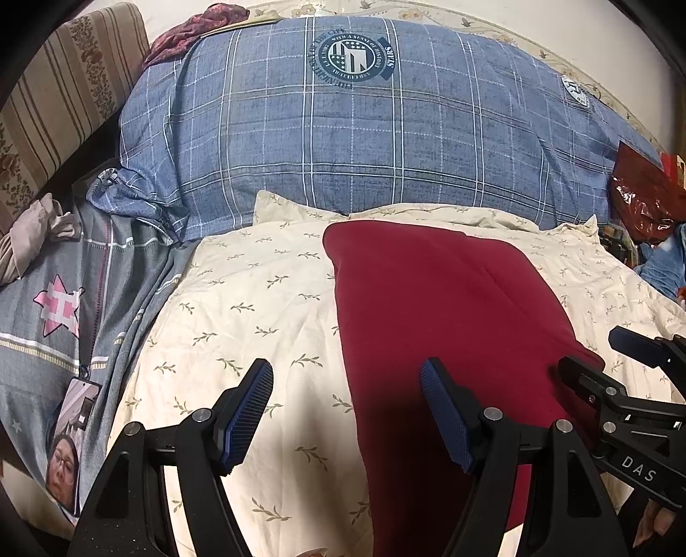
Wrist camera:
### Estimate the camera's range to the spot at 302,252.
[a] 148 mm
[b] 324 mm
[b] 324 mm

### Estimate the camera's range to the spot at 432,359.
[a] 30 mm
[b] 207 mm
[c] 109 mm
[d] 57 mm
[c] 109 mm

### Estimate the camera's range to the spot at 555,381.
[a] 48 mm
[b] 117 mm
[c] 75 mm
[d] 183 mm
[b] 117 mm

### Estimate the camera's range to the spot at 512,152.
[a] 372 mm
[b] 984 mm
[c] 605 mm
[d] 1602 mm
[a] 372 mm

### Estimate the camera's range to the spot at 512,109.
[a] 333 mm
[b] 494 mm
[a] 333 mm

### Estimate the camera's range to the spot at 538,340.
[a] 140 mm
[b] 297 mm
[a] 140 mm

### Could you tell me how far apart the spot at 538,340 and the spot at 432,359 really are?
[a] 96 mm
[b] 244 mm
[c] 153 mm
[a] 96 mm

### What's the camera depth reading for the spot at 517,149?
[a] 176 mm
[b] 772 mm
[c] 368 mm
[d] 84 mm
[c] 368 mm

